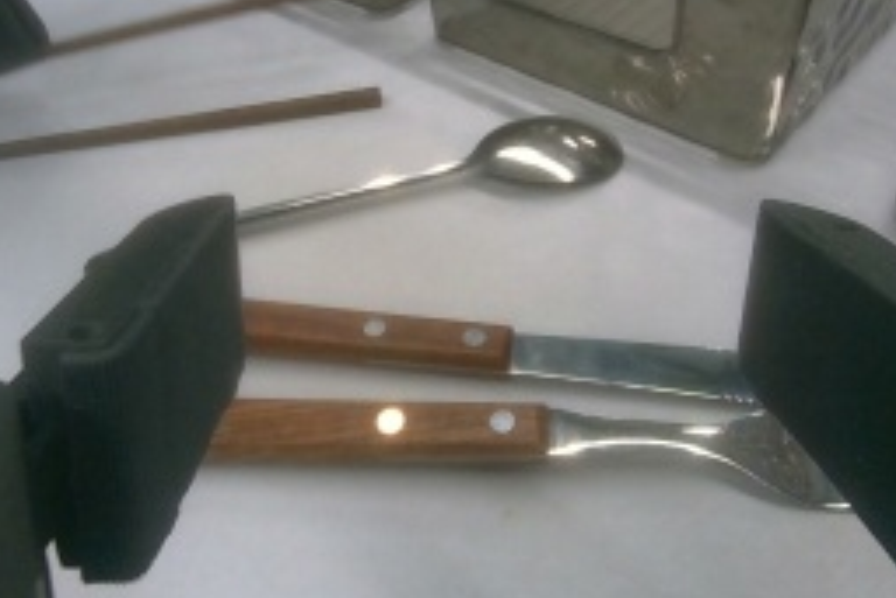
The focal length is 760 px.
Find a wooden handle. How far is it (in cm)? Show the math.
Position in the image: (271, 428)
Endpoints: (378, 403), (378, 459)
Size in the image = 459 - 403 = 56 px
Physical size ≈ 1.3 cm
Distance = focal length * physical size / size in the image = 760 * 1.3 / 56 = 17.6 cm
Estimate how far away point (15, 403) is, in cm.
6.4
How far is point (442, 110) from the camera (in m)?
0.29
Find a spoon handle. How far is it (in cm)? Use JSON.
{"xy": [260, 215], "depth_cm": 25.9}
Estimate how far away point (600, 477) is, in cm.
18.1
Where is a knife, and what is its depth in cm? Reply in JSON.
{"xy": [292, 330], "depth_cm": 21.1}
